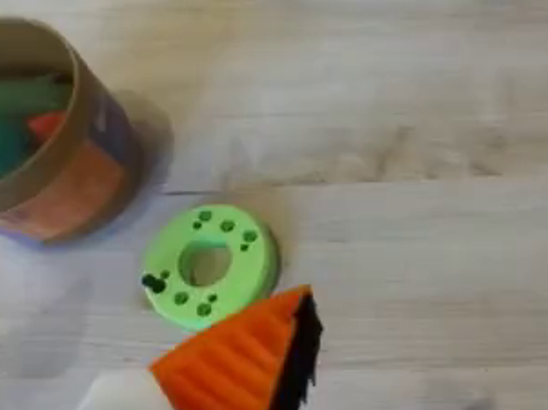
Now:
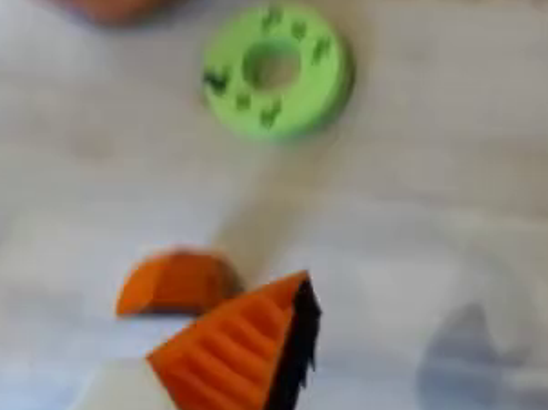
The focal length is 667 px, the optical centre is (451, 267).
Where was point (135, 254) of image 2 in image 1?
out of view
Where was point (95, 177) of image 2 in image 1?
[44, 386]
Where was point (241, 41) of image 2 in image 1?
[176, 244]
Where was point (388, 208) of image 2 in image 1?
[323, 371]
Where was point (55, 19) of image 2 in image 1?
[2, 247]
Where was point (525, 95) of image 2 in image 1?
[431, 255]
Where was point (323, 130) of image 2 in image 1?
hidden
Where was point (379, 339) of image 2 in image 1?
out of view
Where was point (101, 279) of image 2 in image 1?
out of view
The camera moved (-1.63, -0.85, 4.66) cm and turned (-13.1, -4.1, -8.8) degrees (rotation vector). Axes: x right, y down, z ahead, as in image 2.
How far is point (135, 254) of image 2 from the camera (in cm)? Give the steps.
In image 1: out of view, so can't triangulate
Depth by eye ≈ 41.7 cm
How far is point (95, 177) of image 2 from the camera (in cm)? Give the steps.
In image 1: (44, 386)
Lens distortion: small
With the camera's turn undone = (44, 386) rotated by (13.1, 4.1, 8.8) degrees = (107, 174)
Disparity in x = 107 - 95 = 12 px
Pixels from centre = 107 - 451 = -344 px
Depth = (focal length · move right - pixels from centre · move ahead) / disparity = (667 · (-1.63) - (-344) · 4.66) / 12 = (-1087.21 - (-1603.04)) / 12 = 515.83 / 12 = 43.0 cm
